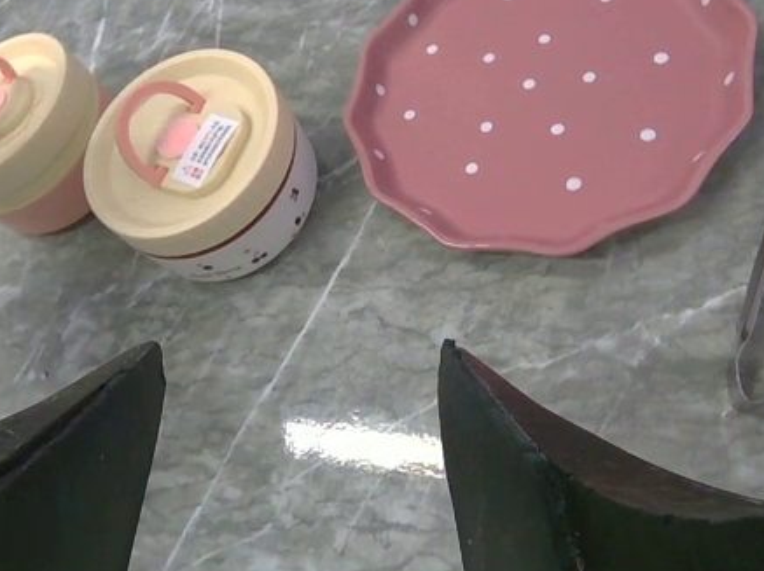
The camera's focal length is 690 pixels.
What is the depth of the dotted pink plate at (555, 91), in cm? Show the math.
True span ~ 19.2 cm
Opposite edges: (365, 174), (745, 5)
Span in the image = sqrt((745 - 365)**2 + (174 - 5)**2) = 416 px
Distance from the camera = focal length * true span / span in the image = 690 * 19.2 / 416 = 31.8 cm
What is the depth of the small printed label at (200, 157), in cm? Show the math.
True span ~ 4.1 cm
Opposite edges: (184, 183), (227, 117)
Span in the image = sqrt((227 - 184)**2 + (183 - 117)**2) = 79 px
Distance from the camera = focal length * true span / span in the image = 690 * 4.1 / 79 = 35.8 cm
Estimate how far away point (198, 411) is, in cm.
36.6
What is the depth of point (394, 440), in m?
0.321
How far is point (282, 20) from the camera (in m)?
0.457
